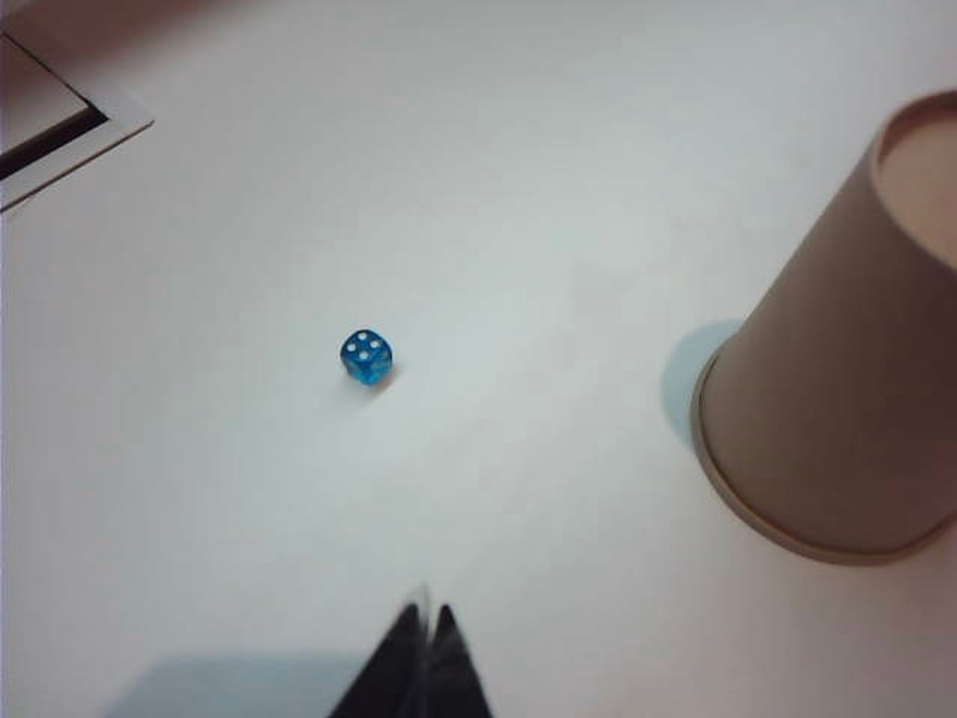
TCP to the cup located at (426,611) along tool axis (centimeters) ... 5.5
